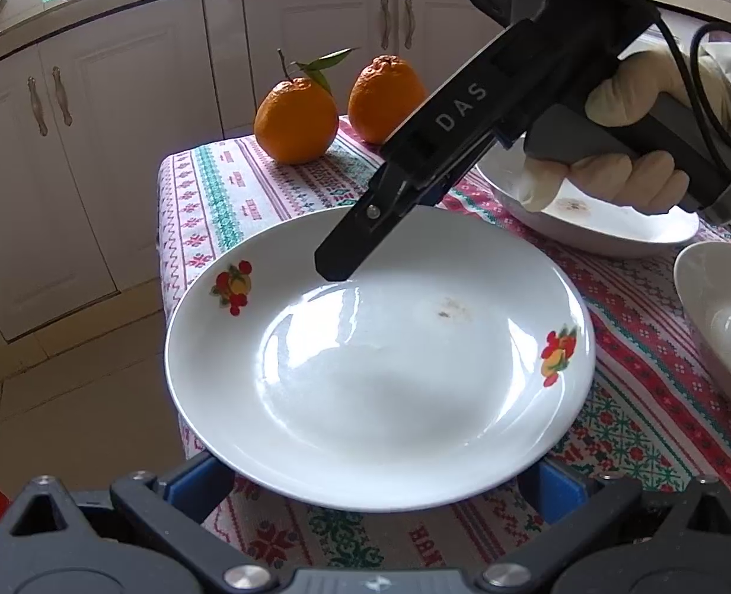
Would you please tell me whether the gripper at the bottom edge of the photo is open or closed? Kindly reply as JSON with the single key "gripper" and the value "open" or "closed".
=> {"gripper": "open"}
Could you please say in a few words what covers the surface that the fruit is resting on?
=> A patterned tablecloth
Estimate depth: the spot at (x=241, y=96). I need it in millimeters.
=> 930 mm
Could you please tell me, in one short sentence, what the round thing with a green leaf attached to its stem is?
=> It is an orange-coloured citrus fruit, such as an orange or a mandarin.
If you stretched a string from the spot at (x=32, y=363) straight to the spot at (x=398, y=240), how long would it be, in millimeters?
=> 1229 mm
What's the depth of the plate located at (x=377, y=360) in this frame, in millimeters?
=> 191 mm
